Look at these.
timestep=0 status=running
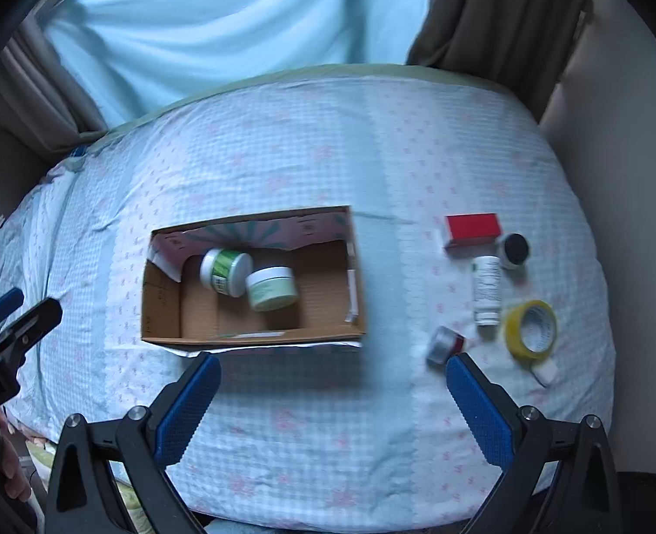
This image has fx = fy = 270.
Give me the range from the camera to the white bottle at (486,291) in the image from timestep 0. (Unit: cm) About 34.5 cm
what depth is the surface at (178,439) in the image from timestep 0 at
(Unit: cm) About 6.2 cm
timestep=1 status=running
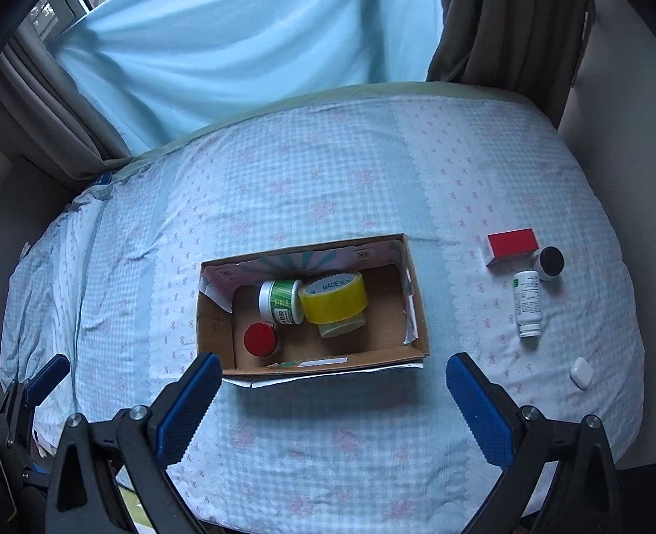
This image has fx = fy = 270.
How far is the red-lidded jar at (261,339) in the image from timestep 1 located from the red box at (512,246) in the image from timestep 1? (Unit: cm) About 43.6 cm
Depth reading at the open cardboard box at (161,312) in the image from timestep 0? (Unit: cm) About 36.9 cm
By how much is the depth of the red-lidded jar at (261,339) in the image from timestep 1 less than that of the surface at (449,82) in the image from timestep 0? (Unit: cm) 13.6 cm
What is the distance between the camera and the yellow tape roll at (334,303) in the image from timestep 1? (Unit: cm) About 34.4 cm
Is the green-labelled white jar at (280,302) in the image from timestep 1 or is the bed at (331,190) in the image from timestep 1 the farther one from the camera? The bed
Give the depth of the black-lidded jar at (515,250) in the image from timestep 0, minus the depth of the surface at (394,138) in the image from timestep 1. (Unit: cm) -17.1 cm
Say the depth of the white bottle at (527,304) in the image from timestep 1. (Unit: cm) About 33.0 cm
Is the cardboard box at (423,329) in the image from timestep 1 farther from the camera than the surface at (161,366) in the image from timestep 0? No
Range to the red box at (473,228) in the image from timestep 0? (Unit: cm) About 37.6 cm
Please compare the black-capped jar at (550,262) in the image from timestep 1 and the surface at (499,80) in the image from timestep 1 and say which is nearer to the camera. The black-capped jar at (550,262) in the image from timestep 1
